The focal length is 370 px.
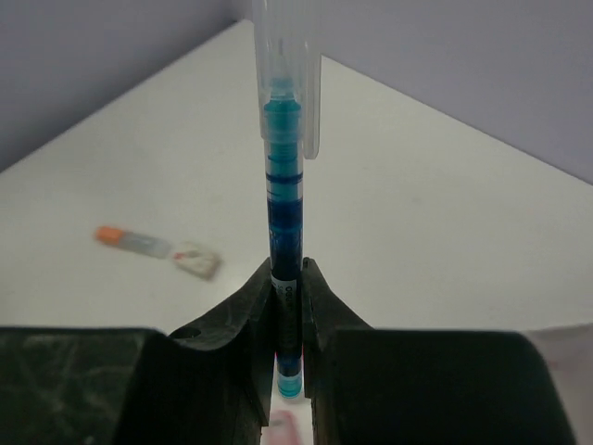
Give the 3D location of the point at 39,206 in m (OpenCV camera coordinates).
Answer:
(-0.409, -0.021, 0.554)

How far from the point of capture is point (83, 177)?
57.0cm

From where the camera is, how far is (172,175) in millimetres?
534

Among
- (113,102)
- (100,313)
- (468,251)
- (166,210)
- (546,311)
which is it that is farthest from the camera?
(113,102)

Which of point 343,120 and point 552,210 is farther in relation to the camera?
point 343,120

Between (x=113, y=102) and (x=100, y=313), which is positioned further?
(x=113, y=102)

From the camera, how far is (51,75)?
2.175ft

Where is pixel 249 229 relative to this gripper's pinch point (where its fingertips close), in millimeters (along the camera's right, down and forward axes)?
(-63, -7, 306)

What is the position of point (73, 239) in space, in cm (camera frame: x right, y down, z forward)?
(-32.3, 2.8, 50.3)

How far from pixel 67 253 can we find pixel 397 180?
452mm

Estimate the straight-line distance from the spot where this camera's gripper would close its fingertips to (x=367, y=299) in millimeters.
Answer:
249

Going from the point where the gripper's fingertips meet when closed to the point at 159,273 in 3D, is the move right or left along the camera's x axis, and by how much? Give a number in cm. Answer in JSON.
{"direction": "left", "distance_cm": 17.2}

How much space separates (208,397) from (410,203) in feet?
1.327

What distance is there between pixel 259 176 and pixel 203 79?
276 millimetres

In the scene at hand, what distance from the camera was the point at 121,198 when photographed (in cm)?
52.9

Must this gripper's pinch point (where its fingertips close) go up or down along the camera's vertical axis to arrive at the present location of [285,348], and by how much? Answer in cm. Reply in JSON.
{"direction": "down", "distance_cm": 2.3}

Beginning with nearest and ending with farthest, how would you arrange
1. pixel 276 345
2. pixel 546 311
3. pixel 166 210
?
pixel 276 345, pixel 546 311, pixel 166 210

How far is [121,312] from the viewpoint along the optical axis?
0.426 m

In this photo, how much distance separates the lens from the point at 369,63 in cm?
53.8

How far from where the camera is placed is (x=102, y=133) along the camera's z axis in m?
0.624

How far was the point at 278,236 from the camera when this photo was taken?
0.104 metres

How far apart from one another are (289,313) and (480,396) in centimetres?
8.8

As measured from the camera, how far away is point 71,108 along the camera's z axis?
28.06 inches

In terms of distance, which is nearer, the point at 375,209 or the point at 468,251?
the point at 468,251

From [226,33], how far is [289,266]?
745 mm

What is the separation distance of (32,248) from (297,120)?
0.569m

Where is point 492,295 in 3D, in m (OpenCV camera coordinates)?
(0.186, 0.075, 0.357)
